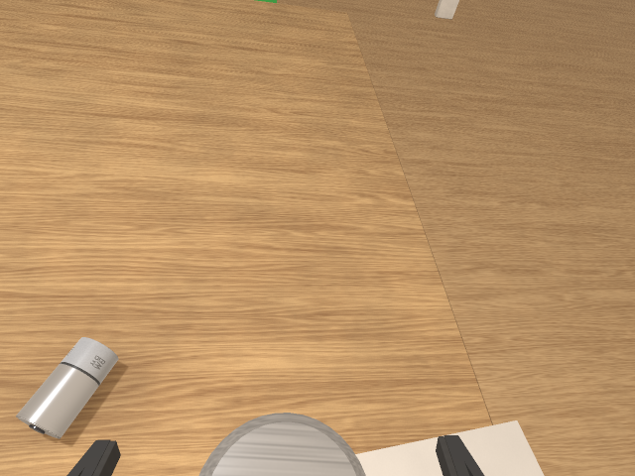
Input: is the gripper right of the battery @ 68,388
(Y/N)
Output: Y
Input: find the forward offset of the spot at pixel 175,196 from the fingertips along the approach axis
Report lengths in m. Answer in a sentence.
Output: Counting only the direction the gripper points, the spot at pixel 175,196 is ahead of the jaw tips by 0.27 m.
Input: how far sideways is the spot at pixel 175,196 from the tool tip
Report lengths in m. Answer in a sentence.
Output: To be in line with the spot at pixel 175,196, the fingertips should slide 0.11 m to the left.
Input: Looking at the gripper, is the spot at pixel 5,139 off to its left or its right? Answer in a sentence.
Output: Measured against the claw, the spot at pixel 5,139 lies left.
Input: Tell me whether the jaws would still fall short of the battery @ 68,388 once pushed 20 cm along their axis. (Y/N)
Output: N
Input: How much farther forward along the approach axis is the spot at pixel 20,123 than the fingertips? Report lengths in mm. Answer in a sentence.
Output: Looking down the gripper's axis, the fingertips are behind the spot at pixel 20,123 by 329 mm.
